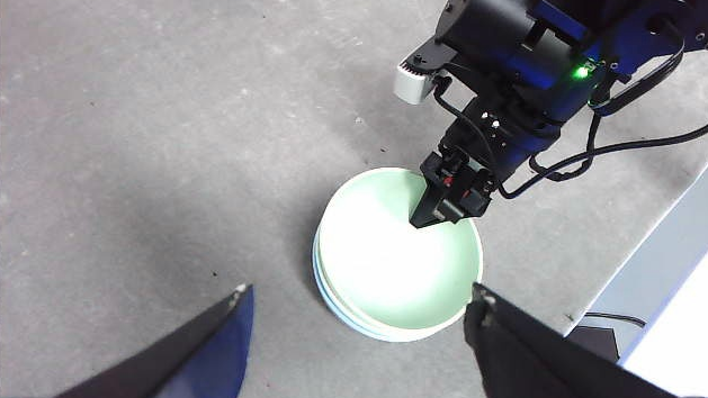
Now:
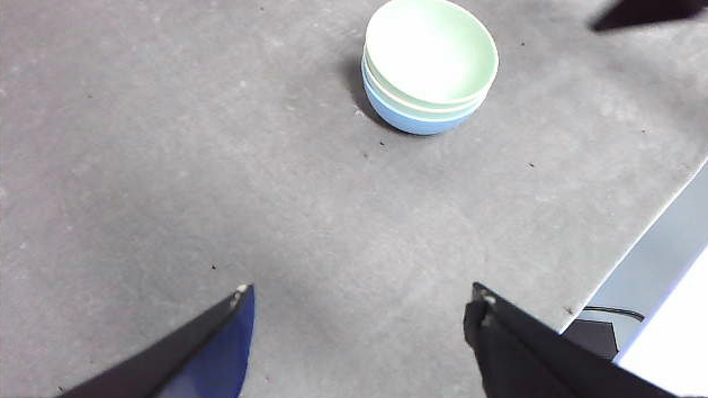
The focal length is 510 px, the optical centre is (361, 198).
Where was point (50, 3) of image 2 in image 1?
[52, 11]
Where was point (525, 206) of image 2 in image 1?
[525, 212]
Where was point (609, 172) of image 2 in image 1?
[609, 179]
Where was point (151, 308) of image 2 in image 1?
[152, 315]
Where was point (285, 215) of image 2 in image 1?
[286, 221]
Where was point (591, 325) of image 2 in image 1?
[592, 331]
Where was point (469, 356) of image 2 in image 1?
[470, 362]
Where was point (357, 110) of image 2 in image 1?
[357, 118]
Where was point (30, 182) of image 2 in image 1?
[32, 189]
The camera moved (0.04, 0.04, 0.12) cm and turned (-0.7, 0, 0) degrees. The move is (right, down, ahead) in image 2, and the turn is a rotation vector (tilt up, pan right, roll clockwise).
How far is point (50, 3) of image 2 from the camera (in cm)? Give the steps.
Same point in image 1: (52, 11)
Lens distortion: small
Without the rotation = (52, 11) rotated by (0.7, 0, 0) degrees = (51, 4)
Shift in x = 51 - 50 = 1 px, too small to triangulate
Depth by eye ≈ 60.1 cm
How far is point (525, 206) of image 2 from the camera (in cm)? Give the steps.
Same point in image 1: (525, 212)
Lens distortion: small
Without the rotation = (525, 212) rotated by (0.7, 0, 0) degrees = (525, 206)
Shift in x = 525 - 525 = 0 px, too small to triangulate
Depth by eye ≈ 53.9 cm
